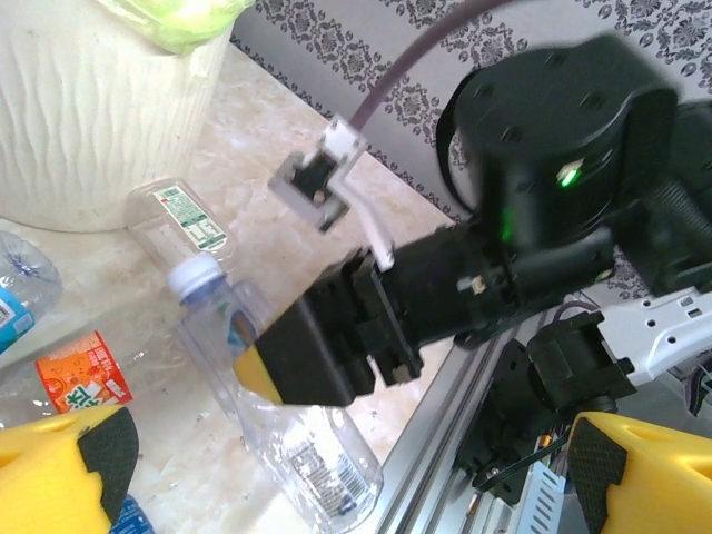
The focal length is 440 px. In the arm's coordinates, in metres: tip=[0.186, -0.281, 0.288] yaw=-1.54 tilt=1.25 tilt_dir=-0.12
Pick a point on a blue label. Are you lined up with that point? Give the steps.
Blue label: at (16, 317)
Where the gripper would land if it went straight down: below the image
Error right in the image ≈ -0.145 m
Error up in the image ≈ 0.134 m
Image right, in the arm's axes = (cos(yaw), sin(yaw)) = (cos(-1.54), sin(-1.54)) = (0.031, -1.000)
Image up, in the arm's axes = (-sin(yaw), cos(yaw)) = (1.000, 0.031)
Move = error right * image right + error up * image up = -0.145 * (0.031, -1.000) + 0.134 * (1.000, 0.031) = (0.130, 0.149) m
Goal = tip + move = (0.186, -0.281) + (0.130, 0.149) = (0.316, -0.132) m
Distance to move = sqrt(0.130^2 + 0.149^2) = 0.198 m
Lined up (within 0.02 m)? 0.198 >= 0.02, so no
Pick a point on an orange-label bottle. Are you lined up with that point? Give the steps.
Orange-label bottle: at (80, 373)
Where the gripper would land if it went straight down: below the image
Error right in the image ≈ -0.094 m
Error up in the image ≈ 0.103 m
Image right, in the arm's axes = (cos(yaw), sin(yaw)) = (cos(-1.54), sin(-1.54)) = (0.031, -1.000)
Image up, in the arm's axes = (-sin(yaw), cos(yaw)) = (1.000, 0.031)
Move = error right * image right + error up * image up = -0.094 * (0.031, -1.000) + 0.103 * (1.000, 0.031) = (0.100, 0.097) m
Goal = tip + move = (0.186, -0.281) + (0.100, 0.097) = (0.286, -0.184) m
Distance to move = sqrt(0.100^2 + 0.097^2) = 0.139 m
Lined up (within 0.02 m)? 0.139 >= 0.02, so no
